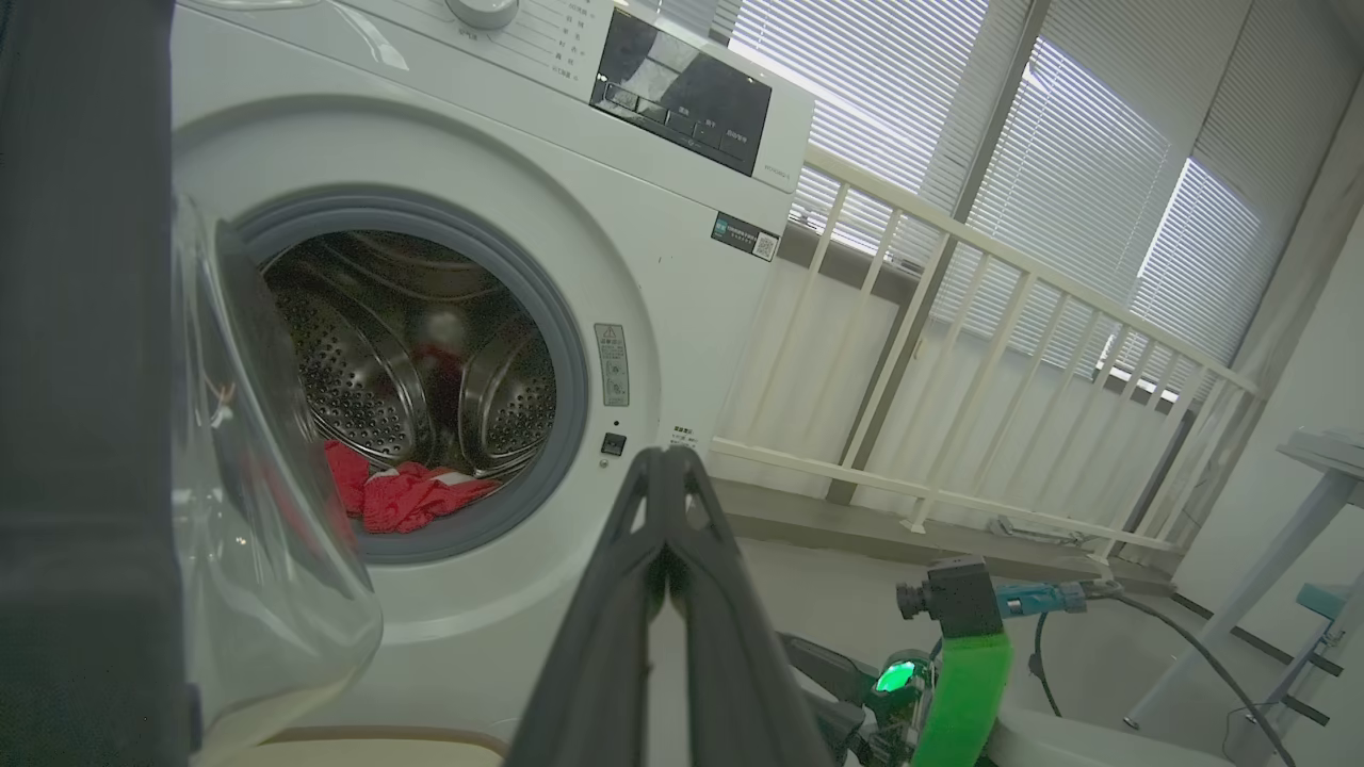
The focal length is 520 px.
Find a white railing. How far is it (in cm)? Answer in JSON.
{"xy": [1058, 472], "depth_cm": 185.2}
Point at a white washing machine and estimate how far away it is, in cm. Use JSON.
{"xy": [551, 140], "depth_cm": 39.4}
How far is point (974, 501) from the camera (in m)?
1.78
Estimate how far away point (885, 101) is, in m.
1.42
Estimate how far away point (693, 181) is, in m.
0.43
